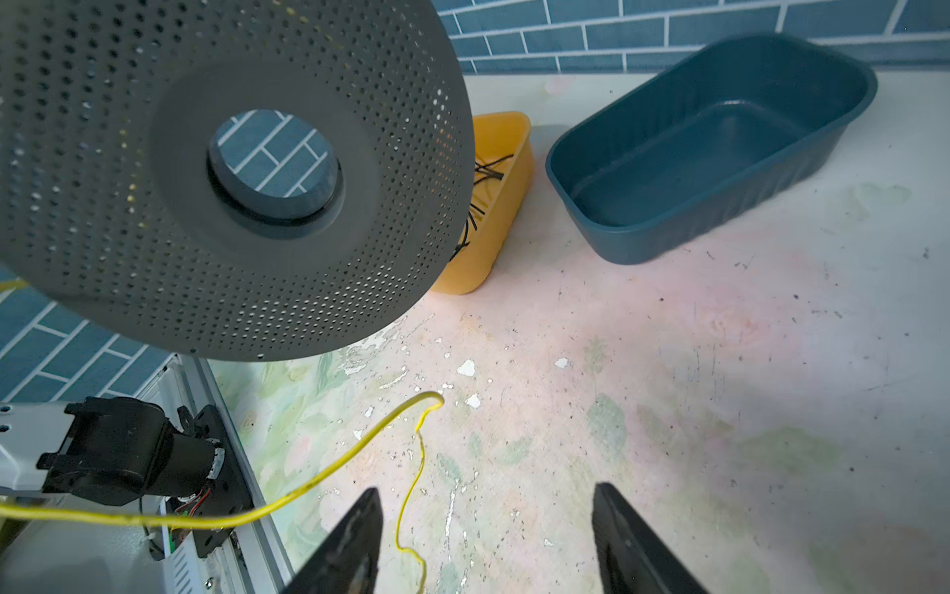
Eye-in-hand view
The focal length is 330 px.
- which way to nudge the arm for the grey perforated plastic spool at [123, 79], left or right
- left
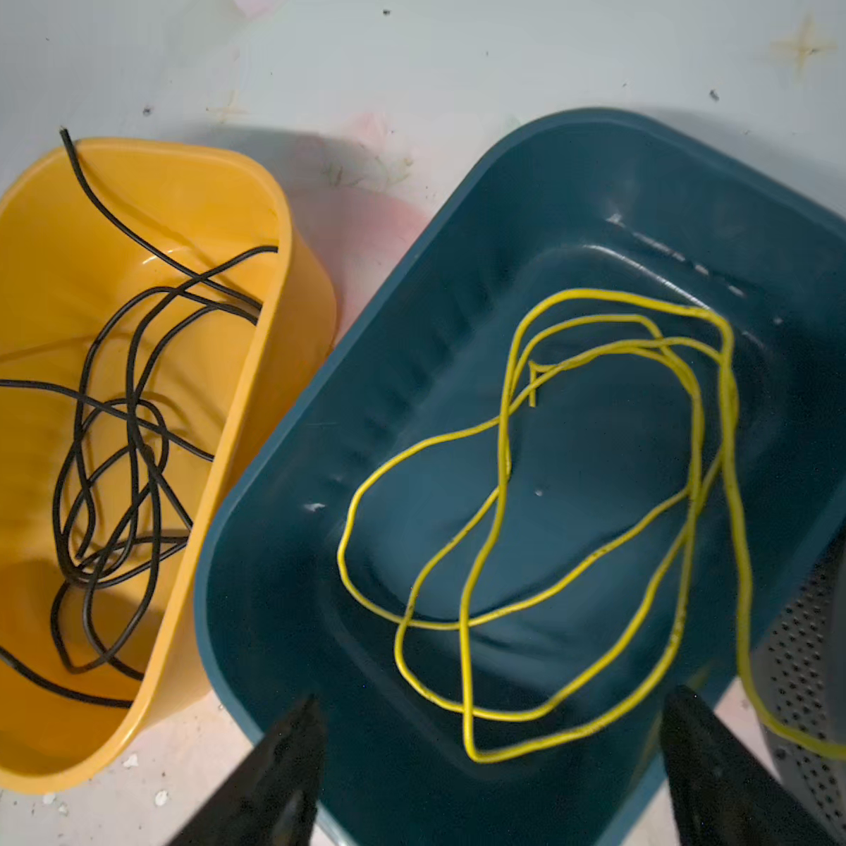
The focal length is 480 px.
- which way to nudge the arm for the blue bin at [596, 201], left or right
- right
